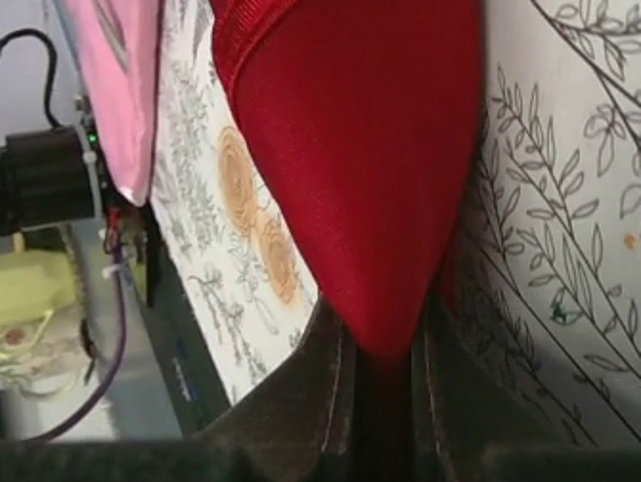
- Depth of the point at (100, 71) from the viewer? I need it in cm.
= 43.1
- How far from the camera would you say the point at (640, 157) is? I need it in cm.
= 9.9
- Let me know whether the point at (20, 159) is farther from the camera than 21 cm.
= yep
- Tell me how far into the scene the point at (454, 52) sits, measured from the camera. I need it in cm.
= 11.8
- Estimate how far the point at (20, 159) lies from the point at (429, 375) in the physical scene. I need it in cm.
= 42.9
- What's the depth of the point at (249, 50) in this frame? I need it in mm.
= 112
